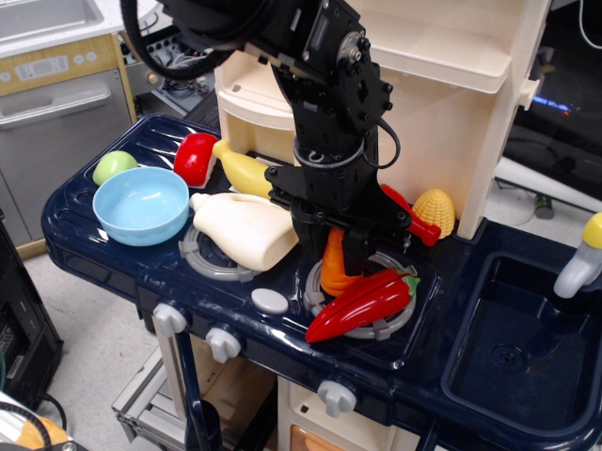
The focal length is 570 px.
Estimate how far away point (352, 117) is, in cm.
28.5
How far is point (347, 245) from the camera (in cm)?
36.3
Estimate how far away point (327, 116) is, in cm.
28.9
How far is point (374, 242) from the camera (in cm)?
36.2
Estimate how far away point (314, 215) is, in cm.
37.6
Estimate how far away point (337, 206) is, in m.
0.343
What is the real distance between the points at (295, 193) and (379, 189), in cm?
5.2
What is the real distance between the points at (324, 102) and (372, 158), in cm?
7.3
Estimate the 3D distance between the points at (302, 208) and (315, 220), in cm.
1.5
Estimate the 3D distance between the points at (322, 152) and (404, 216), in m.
0.066
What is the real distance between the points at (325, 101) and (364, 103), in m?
0.020
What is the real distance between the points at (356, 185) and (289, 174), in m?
0.051
